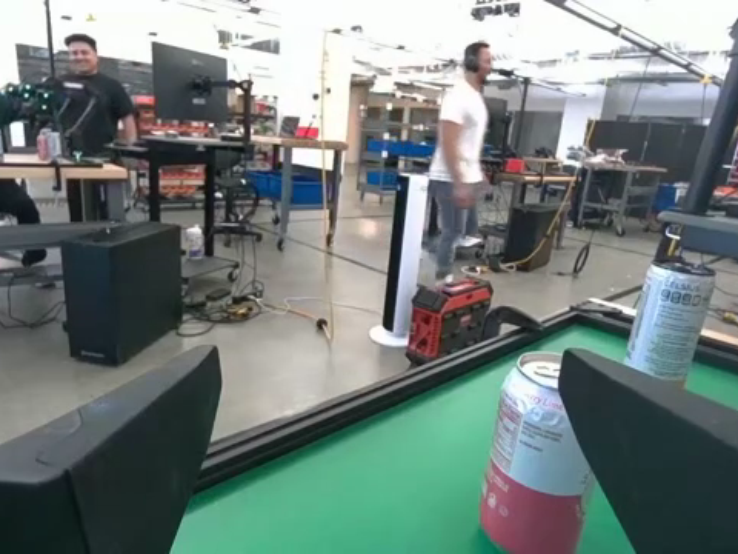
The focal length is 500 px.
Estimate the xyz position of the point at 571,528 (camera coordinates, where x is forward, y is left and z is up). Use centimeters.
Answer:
(30.0, -12.1, -15.1)

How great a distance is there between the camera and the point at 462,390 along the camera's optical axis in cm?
53.0

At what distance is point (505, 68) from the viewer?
4.98 metres

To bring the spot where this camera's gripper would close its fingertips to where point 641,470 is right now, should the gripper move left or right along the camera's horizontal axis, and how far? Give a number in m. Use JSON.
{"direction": "right", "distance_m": 0.040}

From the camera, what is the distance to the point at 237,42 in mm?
4635

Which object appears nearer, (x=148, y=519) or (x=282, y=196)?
(x=148, y=519)

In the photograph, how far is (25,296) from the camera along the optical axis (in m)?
2.60

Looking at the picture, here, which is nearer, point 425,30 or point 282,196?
point 282,196

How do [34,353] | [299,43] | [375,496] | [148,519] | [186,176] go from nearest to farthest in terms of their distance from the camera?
[148,519], [375,496], [34,353], [186,176], [299,43]

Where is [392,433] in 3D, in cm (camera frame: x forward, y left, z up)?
(44.4, -2.1, -13.9)

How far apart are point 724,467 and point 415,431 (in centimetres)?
39.8

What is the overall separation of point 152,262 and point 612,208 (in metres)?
4.30

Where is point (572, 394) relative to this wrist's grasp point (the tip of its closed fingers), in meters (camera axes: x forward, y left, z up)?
(-0.006, -0.037, -0.004)

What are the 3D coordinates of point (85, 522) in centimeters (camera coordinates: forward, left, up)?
(5.8, 3.5, -3.0)

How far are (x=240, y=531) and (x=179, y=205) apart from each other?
399.9 cm

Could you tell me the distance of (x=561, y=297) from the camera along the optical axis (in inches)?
123.59

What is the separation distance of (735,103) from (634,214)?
4.60 meters

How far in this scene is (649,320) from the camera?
1.606 feet

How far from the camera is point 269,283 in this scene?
3045 mm

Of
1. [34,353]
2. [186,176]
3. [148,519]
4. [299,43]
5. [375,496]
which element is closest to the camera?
[148,519]

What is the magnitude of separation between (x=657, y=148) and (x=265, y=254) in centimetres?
383.1

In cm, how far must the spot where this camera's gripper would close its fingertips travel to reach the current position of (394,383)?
40.1

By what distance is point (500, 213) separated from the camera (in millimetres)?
4760

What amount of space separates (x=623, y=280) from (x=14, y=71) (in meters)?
5.02

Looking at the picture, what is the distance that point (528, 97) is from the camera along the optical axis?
5.08 m

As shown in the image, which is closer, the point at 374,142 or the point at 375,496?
the point at 375,496

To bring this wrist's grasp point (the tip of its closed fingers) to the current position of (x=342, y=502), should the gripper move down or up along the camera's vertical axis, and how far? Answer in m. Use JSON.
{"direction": "down", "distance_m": 0.143}
